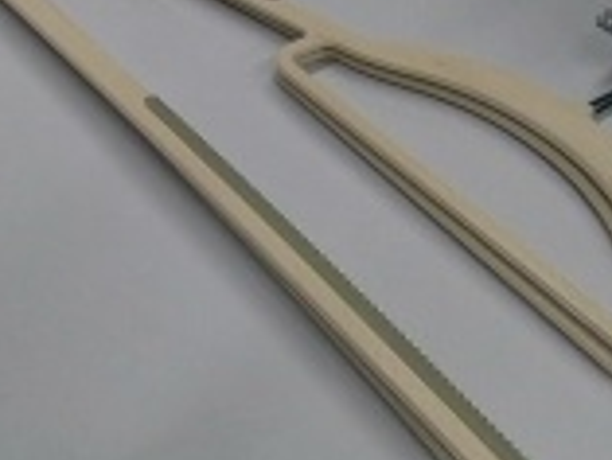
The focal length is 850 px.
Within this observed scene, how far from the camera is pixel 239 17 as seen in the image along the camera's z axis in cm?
31.2

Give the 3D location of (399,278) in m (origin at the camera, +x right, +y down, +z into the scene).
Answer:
(0.025, 0.013, 0.238)

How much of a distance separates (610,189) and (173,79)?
0.464ft

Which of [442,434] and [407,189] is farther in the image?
[407,189]

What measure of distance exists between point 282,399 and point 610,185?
0.127 meters

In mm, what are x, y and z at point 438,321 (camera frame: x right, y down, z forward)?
(34, 24, 230)

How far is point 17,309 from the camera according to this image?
0.209 meters

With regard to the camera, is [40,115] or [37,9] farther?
[37,9]

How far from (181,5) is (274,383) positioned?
0.539 ft

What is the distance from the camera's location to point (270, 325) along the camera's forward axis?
220 millimetres

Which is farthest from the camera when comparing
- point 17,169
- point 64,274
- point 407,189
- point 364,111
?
point 364,111

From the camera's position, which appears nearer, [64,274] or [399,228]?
[64,274]

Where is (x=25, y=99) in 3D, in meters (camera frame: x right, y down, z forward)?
(-0.091, -0.042, 0.263)

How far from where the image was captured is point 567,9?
1.146 ft

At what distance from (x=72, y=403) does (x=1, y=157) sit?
0.285 feet

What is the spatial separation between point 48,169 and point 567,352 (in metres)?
0.152

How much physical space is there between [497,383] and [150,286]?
0.300 ft

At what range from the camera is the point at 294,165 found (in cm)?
26.2

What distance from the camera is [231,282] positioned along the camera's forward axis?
227mm

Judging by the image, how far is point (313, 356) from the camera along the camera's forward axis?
215 millimetres

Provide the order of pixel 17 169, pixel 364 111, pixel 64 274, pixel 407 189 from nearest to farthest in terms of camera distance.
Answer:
pixel 64 274 → pixel 17 169 → pixel 407 189 → pixel 364 111

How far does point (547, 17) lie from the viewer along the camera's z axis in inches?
13.49

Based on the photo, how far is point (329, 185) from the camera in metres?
0.258
